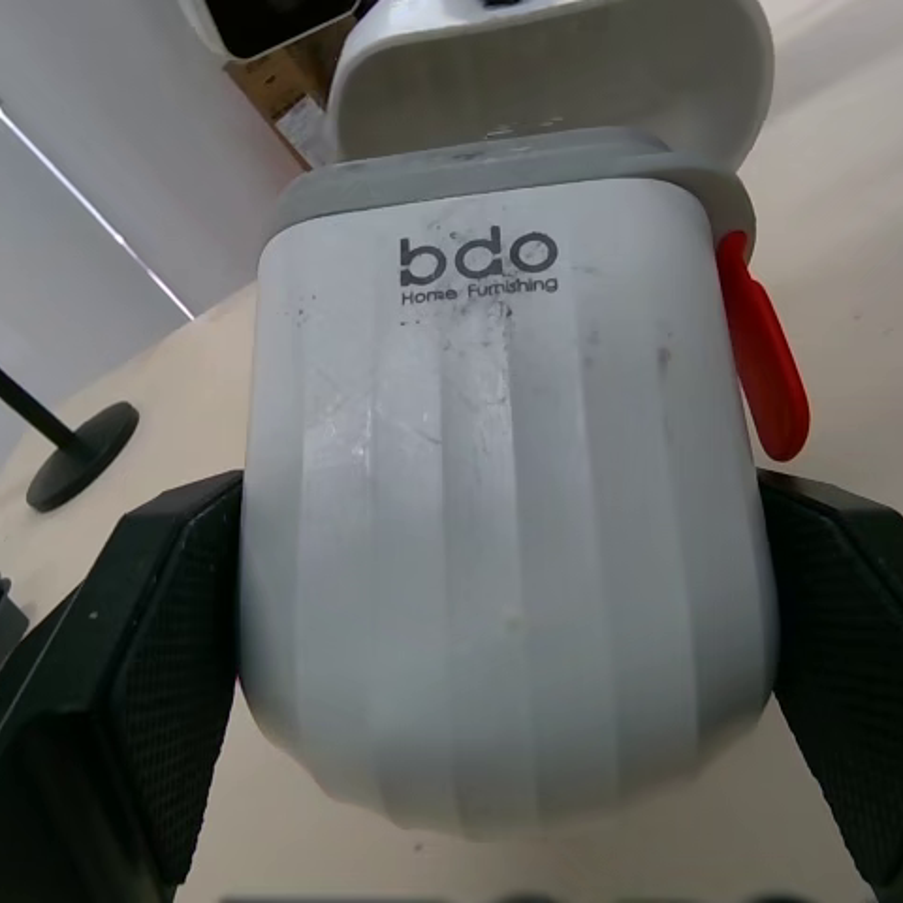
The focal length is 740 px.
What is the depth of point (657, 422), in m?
0.077
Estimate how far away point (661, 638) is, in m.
0.069
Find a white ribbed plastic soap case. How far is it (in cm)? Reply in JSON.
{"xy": [503, 506], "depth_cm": 7.3}
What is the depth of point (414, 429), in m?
0.078
